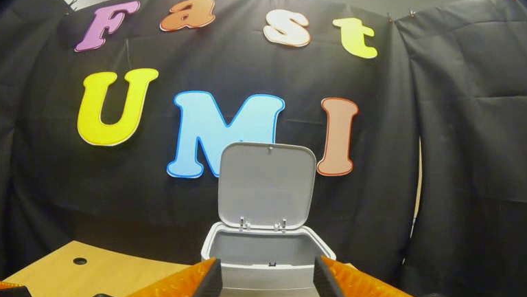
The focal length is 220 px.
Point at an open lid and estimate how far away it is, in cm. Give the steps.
Position in the image: (267, 185)
Opposite edges: (218, 183), (313, 189)
Apparent size = √((313 − 218)² + (189 − 183)²) = 95 px
Physical size ≈ 18.7 cm
Depth = focal length × physical size ÷ apparent size = 220 × 18.7 ÷ 95 = 43.3 cm
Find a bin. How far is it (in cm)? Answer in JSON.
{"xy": [265, 295], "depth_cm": 25.5}
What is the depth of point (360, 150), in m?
0.73
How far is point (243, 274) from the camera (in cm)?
24.6
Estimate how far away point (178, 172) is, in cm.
60.4
